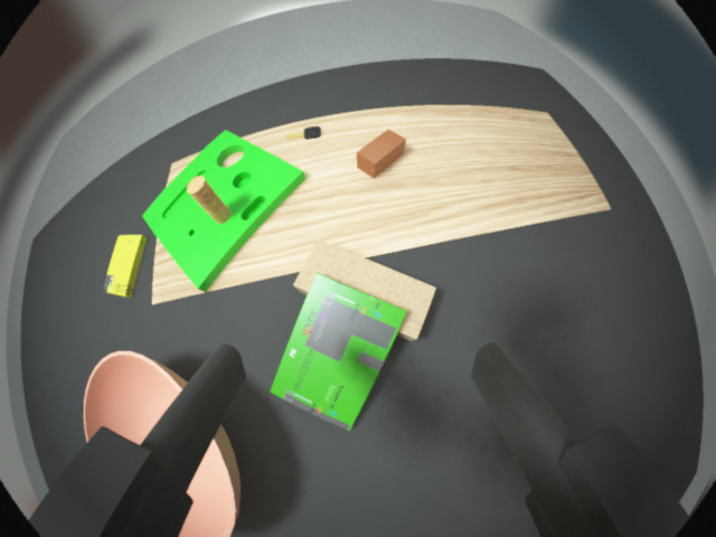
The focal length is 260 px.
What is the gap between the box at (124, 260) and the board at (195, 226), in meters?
about 0.016m
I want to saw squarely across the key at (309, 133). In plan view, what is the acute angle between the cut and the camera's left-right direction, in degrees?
about 87 degrees
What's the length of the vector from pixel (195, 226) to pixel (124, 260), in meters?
about 0.123m
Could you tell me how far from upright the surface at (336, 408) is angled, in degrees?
about 75 degrees
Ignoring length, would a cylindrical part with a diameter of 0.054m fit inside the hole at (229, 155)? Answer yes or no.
no
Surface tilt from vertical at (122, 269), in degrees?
about 90 degrees
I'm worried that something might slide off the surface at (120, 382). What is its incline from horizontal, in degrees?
about 62 degrees
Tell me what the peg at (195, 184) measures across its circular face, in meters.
about 0.019m
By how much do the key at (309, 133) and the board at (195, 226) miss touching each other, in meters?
about 0.037m
